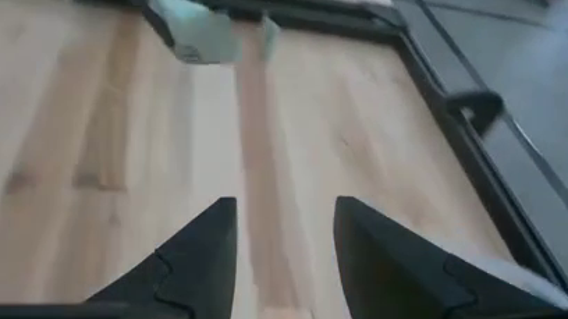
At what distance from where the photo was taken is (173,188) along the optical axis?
0.340 metres

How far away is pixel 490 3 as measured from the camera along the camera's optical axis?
3399 millimetres

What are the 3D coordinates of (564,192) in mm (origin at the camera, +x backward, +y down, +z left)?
(-2012, 137, -1174)

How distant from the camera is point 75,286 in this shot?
0.877 ft

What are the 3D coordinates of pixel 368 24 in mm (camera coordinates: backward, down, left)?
(-597, -178, -109)

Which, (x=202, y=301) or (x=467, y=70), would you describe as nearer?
(x=202, y=301)

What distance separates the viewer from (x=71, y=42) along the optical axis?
42.6cm

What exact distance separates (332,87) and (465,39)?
8.850 feet

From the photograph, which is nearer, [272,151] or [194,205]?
[194,205]

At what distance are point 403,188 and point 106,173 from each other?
0.253 meters

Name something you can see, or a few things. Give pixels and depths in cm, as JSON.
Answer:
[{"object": "packet", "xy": [194, 29], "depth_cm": 13.8}]

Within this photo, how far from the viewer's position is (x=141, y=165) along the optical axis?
34.5 cm

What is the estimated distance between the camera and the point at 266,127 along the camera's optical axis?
42.0 cm

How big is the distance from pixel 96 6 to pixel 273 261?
1.159 feet

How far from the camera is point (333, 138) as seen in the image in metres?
0.437

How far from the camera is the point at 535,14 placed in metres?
3.492

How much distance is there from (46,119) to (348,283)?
33.1 cm

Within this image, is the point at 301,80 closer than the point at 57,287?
No
